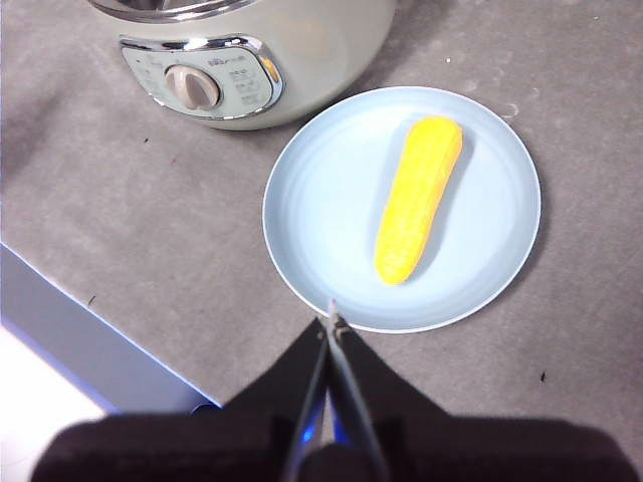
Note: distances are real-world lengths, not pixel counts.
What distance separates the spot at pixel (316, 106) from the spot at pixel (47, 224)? 27.0 cm.
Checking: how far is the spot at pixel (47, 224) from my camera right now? 41.8 cm.
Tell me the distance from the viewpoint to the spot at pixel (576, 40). 37.7 cm.
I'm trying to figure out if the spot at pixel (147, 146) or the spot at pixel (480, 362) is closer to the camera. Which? The spot at pixel (480, 362).
